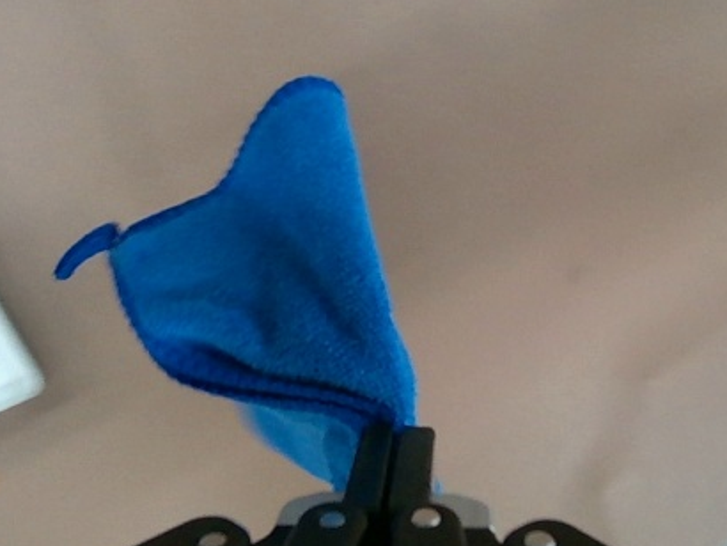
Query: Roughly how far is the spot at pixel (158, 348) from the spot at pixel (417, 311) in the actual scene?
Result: 398 millimeters
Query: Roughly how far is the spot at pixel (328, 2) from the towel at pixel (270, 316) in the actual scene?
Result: 365 millimeters
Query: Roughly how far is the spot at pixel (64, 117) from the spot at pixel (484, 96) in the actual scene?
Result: 313 millimeters
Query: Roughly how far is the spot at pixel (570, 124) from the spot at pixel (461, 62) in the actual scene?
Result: 127 millimeters
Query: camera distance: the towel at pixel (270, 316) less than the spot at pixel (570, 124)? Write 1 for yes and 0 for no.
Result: 1
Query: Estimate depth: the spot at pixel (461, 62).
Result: 542 millimeters
